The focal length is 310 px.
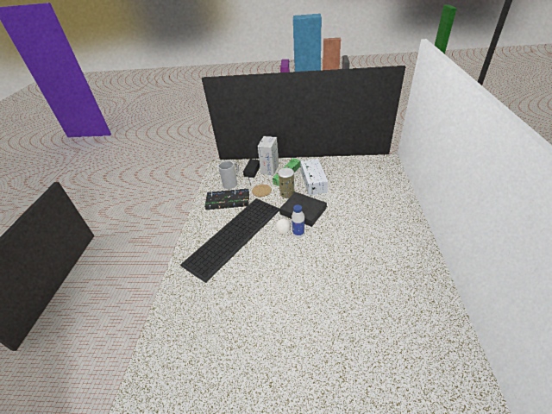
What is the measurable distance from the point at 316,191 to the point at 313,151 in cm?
52.0

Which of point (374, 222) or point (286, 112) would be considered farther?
point (286, 112)

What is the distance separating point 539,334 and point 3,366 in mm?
2274

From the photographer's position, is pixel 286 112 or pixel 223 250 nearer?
pixel 223 250

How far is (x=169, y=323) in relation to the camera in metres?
0.956

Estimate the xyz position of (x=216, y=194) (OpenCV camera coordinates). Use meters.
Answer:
(-0.263, -0.056, 1.386)

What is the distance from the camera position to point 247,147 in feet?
5.959

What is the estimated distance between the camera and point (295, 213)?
3.653 feet

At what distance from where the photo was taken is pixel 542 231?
0.614m

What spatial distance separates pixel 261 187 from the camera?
4.690ft

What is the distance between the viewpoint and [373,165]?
1504 millimetres

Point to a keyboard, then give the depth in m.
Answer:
(228, 240), 1.177 m

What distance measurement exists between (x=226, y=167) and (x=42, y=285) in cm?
139.8

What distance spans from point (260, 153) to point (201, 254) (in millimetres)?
552

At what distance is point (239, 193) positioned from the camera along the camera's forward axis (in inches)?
54.26

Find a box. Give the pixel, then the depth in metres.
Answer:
(309,208), 1.252 metres

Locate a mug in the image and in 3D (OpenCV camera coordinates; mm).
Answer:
(228, 174), at (-210, -145, 1395)

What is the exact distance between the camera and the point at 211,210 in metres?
1.343

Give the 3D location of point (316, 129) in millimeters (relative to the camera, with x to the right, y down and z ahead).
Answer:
(221, -426, 1718)

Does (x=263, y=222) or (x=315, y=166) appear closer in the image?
(x=263, y=222)
